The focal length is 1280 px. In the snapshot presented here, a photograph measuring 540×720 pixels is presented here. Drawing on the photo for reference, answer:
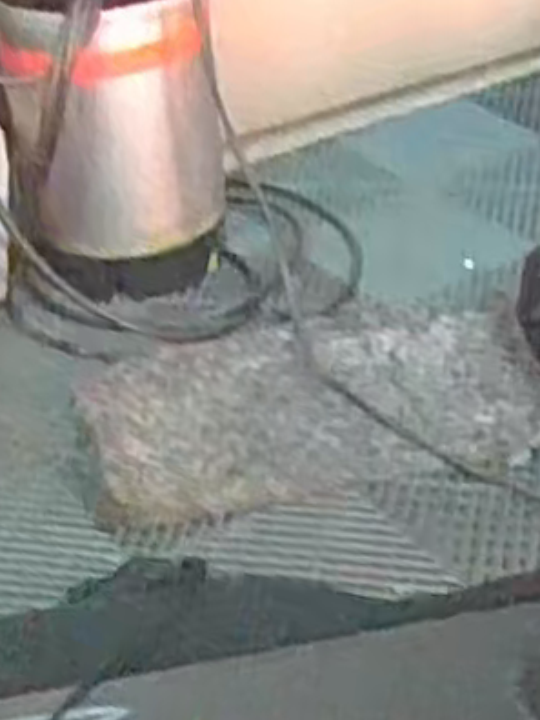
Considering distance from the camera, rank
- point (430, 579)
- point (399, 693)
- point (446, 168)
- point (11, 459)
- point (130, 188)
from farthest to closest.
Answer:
point (446, 168) → point (130, 188) → point (11, 459) → point (430, 579) → point (399, 693)

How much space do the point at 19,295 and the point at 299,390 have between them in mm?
362

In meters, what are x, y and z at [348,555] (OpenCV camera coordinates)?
(0.063, 0.157, 1.019)

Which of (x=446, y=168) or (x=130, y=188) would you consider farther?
(x=446, y=168)

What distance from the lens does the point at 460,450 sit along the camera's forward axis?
1075 mm

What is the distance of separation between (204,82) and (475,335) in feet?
1.168

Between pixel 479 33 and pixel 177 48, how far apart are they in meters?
1.129

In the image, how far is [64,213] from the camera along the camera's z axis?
1.276 meters

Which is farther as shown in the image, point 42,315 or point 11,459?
point 42,315

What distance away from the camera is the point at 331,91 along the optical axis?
7.825 feet

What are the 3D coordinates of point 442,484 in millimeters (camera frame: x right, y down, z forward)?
(142, 103, 1053)

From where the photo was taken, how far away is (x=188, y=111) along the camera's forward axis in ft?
4.162

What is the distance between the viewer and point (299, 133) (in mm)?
1544

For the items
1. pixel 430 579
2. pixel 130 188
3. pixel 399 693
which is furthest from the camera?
pixel 130 188

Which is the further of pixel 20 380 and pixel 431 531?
pixel 20 380

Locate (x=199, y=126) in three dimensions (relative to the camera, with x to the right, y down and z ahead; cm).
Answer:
(-7.0, -22.9, 129.4)

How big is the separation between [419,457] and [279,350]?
0.201 meters

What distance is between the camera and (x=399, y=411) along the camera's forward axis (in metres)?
1.111

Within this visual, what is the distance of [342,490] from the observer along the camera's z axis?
105.7 centimetres

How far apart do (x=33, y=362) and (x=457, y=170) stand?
552 mm

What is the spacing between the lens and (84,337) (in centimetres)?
124.3

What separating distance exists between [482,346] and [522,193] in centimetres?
32.0

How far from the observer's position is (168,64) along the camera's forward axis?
122.0 centimetres
